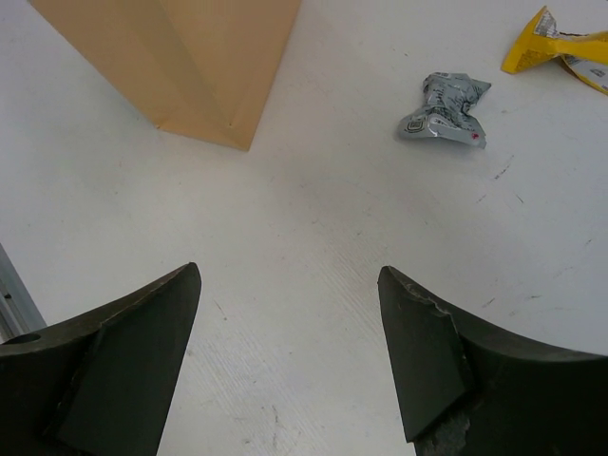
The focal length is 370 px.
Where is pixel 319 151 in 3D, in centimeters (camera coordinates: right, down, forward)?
(1.6, -8.8, 40.0)

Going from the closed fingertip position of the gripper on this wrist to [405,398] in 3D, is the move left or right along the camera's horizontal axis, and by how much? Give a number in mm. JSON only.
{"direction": "right", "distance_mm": 37}

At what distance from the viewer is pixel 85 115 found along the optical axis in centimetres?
42.7

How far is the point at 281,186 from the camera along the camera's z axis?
1.297 feet

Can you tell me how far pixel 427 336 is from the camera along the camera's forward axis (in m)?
0.093

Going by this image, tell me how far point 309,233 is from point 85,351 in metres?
0.315

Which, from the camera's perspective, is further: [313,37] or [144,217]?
[313,37]

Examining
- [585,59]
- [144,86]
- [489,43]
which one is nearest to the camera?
[144,86]

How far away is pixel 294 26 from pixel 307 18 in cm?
1.8

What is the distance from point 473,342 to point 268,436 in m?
0.327

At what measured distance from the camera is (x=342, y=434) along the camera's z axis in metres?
0.343

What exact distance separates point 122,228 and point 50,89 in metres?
0.200

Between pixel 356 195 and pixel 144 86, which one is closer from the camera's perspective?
pixel 144 86

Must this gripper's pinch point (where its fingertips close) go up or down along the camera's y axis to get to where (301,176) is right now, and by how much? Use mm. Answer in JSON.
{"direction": "up", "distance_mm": 78}

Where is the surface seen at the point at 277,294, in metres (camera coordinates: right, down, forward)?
(-0.026, 0.060, 0.373)

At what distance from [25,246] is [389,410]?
1.366 ft

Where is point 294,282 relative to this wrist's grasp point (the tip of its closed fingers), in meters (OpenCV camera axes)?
(-0.004, 0.033, 0.225)

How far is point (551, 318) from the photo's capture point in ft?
1.155

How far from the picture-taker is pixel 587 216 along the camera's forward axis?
369mm

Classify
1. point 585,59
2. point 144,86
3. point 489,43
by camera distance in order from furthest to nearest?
point 489,43, point 585,59, point 144,86

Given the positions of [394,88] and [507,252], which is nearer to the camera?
[507,252]

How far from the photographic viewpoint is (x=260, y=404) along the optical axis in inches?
13.91

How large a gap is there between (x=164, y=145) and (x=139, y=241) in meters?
0.110

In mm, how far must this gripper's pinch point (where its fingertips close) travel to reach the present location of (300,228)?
237

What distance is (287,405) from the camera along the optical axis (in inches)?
13.84

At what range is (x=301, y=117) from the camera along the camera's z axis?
1.343ft

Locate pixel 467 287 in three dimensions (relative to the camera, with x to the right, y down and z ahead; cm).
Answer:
(16.0, 5.3, 36.3)
